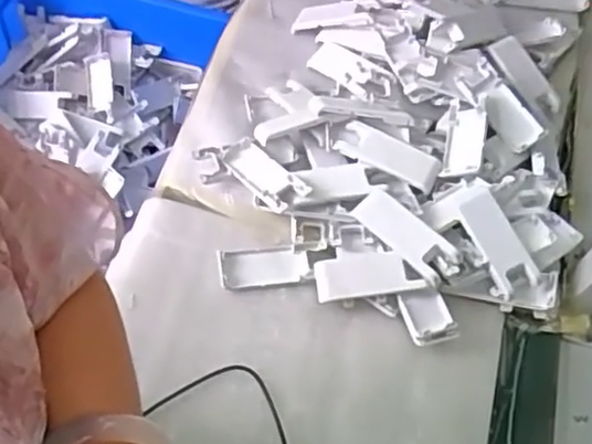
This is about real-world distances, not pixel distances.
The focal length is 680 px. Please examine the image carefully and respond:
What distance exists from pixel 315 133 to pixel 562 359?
310mm

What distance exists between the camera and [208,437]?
0.57 meters

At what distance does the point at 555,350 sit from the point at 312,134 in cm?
30.2

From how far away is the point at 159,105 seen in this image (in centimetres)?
95.3

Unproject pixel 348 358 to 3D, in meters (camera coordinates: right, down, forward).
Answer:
(0.046, 0.122, 0.624)

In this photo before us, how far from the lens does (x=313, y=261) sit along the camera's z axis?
651 millimetres

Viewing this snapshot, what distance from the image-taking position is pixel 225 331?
2.010 feet

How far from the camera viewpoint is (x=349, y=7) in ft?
2.57

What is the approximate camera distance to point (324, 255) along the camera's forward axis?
2.135 feet

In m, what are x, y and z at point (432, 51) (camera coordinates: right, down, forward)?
(0.147, -0.186, 0.757)

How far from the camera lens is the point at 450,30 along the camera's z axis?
29.88 inches

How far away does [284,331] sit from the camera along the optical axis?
0.63m

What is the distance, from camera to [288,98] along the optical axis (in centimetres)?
74.0

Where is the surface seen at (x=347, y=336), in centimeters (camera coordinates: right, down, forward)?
(4.6, 10.4, 63.3)

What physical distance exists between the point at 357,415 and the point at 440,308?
12.3 cm

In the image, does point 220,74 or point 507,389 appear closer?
point 507,389

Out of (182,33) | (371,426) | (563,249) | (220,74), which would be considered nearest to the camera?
(371,426)

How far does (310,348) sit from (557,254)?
0.24m

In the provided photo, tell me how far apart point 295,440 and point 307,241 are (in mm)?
187

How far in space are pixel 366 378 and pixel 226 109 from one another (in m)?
0.32

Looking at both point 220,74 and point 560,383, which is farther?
point 220,74

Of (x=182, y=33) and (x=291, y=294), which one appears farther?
(x=182, y=33)

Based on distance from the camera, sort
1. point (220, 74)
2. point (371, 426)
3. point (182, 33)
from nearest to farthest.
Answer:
1. point (371, 426)
2. point (220, 74)
3. point (182, 33)
